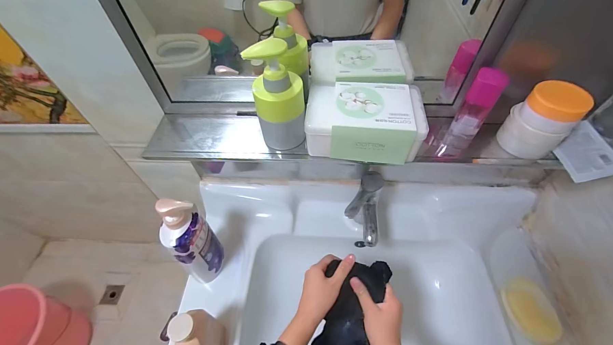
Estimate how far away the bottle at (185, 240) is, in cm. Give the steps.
Opposite edges: (158, 199), (216, 276)
Physical size ≈ 18.4 cm
Size in the image = √((216 − 158)² + (276 − 199)²) = 96 px
Focal length ≈ 270 px
Depth = focal length × physical size ÷ size in the image = 270 × 18.4 ÷ 96 = 51.8 cm
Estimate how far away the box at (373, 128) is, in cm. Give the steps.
Opposite edges: (304, 121), (428, 126)
Physical size ≈ 19.3 cm
Size in the image = √((428 − 304)² + (126 − 121)²) = 124 px
Depth = focal length × physical size ÷ size in the image = 270 × 19.3 ÷ 124 = 42.0 cm
